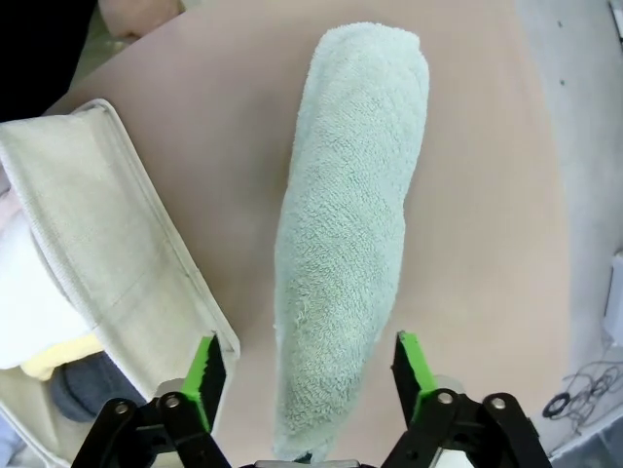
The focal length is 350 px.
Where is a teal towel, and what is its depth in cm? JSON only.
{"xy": [350, 245], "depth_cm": 14.5}
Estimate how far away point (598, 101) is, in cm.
102.6
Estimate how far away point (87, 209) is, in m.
0.182
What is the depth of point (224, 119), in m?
0.256
